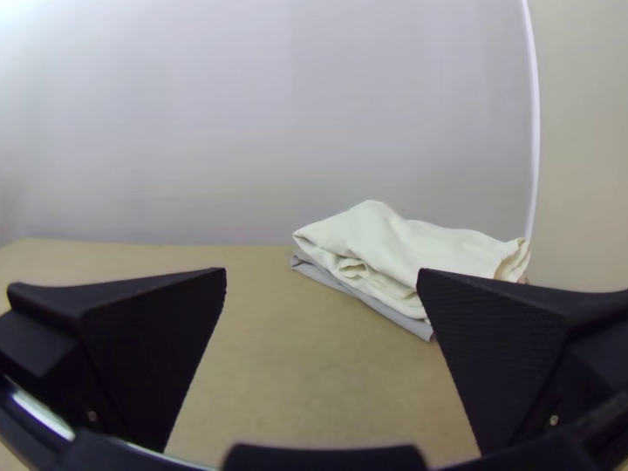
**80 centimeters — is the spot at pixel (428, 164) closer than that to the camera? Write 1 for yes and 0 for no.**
1

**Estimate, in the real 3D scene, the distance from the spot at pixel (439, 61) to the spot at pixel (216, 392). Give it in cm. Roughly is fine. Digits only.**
70

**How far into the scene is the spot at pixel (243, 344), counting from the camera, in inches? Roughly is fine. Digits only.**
12

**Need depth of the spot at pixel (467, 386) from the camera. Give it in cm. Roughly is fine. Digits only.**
7

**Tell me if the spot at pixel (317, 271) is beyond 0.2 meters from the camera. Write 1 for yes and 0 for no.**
1

